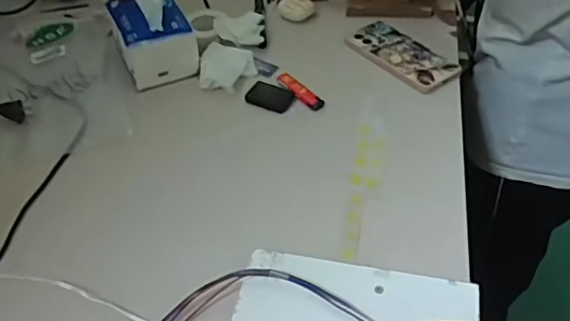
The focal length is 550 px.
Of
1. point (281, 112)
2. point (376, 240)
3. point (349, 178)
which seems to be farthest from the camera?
point (281, 112)

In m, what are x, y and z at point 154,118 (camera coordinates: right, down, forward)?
(-0.166, -0.054, 0.695)

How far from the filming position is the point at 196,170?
65.5cm

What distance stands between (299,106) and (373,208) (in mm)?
185

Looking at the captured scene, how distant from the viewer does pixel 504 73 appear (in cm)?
77.1

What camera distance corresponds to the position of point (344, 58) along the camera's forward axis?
2.521 feet

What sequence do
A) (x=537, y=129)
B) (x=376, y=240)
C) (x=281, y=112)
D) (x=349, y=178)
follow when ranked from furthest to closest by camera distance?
1. (x=537, y=129)
2. (x=281, y=112)
3. (x=349, y=178)
4. (x=376, y=240)

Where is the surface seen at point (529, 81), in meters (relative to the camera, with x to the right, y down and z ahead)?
(0.327, -0.106, 0.733)

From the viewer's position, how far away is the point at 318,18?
2.794 ft

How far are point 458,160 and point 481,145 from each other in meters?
0.252

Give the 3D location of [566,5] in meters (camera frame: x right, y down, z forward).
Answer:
(0.332, -0.183, 0.644)

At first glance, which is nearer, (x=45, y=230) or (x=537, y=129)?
(x=45, y=230)

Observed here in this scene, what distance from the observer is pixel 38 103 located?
71.7 cm

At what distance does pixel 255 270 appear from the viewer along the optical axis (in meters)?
0.498

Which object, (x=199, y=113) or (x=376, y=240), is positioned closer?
(x=376, y=240)

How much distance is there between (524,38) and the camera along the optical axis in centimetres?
71.4

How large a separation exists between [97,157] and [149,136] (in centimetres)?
6.7

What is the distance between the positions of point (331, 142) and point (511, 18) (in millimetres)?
300

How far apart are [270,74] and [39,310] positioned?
1.364ft

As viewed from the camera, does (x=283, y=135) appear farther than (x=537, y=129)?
No

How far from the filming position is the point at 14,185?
60.7 cm

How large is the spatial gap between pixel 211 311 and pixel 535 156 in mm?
541

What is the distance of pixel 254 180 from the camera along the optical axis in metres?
0.643
